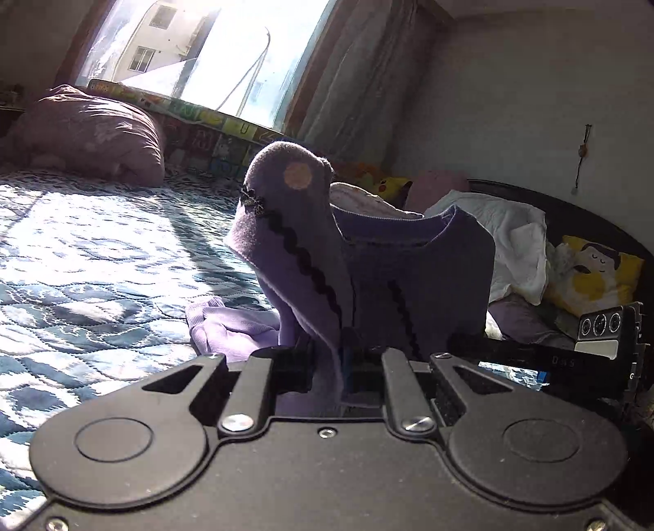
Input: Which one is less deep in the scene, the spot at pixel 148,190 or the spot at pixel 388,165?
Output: The spot at pixel 148,190
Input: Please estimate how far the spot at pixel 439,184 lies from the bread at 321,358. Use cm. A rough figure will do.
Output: I can't see the bread here.
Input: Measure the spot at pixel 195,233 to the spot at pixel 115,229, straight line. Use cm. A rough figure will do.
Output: Around 21 cm
